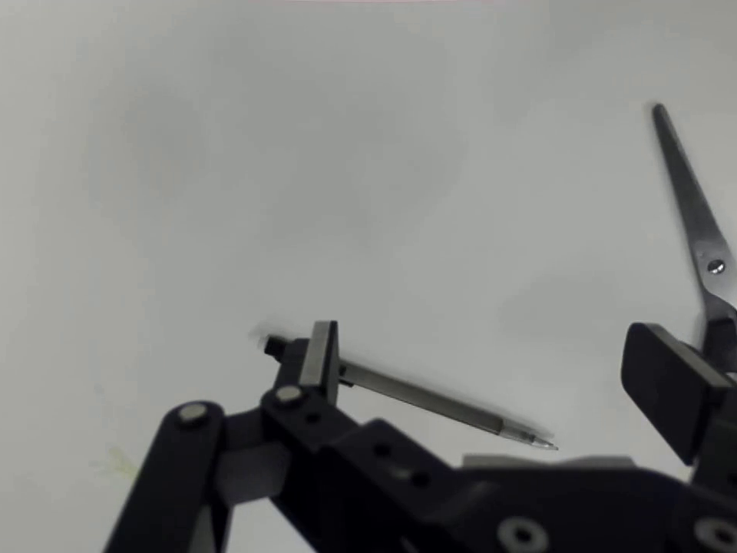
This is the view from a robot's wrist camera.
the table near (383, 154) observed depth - 21.2cm
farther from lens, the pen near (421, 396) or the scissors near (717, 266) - The pen
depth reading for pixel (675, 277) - 21.6cm
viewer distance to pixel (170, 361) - 27.0cm
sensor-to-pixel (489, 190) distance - 21.2cm
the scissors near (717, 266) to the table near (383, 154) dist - 14.2cm
